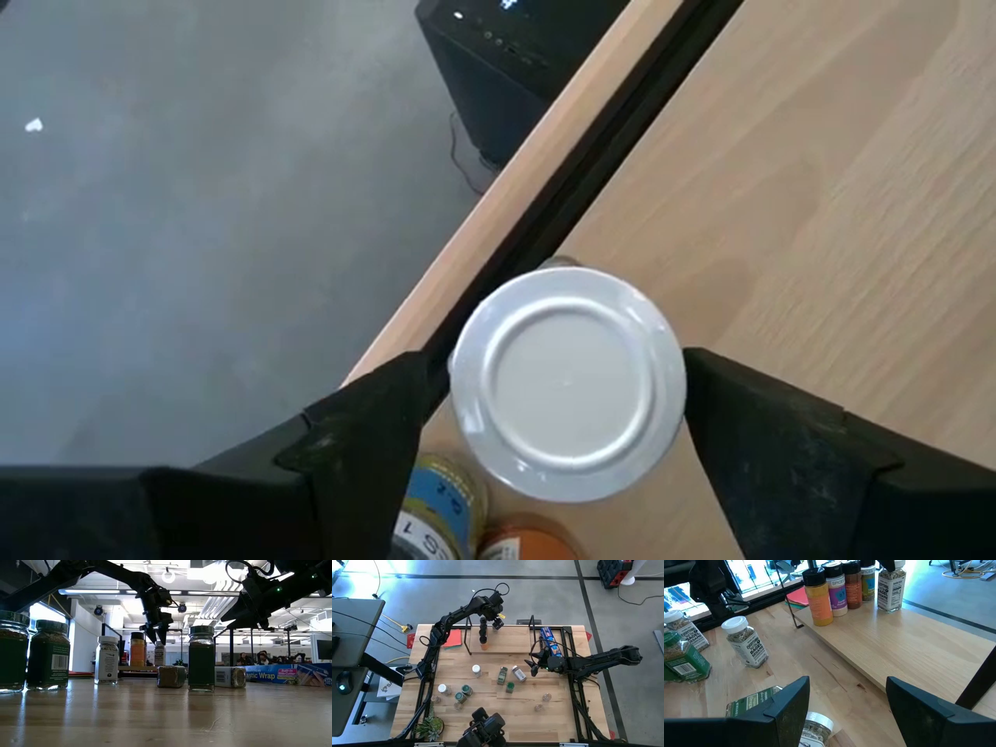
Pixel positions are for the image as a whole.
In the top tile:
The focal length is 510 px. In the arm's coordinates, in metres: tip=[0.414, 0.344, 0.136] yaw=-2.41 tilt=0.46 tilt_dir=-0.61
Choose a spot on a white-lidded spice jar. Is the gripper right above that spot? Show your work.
White-lidded spice jar: at (568, 382)
Where the gripper would land: (548, 372)
Error right in the picture ≈ 0.004 m
Error up in the picture ≈ -0.001 m
Picture right, in the arm's axes = (cos(yaw), sin(yaw)) = (cos(-2.41), sin(-2.41)) = (-0.744, -0.668)
Picture up, in the arm's axes = (-sin(yaw), cos(yaw)) = (0.668, -0.744)
Move = error right * picture right + error up * picture up = 0.004 * (-0.744, -0.668) + (-0.001) * (0.668, -0.744) = (-0.004, -0.002) m
Goal = tip + move = (0.414, 0.344) + (-0.004, -0.002) = (0.410, 0.342) m
Distance to move = sqrt((-0.004)^2 + (-0.002)^2) = 0.004 m
Lined up (within 0.02 m)? 0.004 < 0.02, so yes
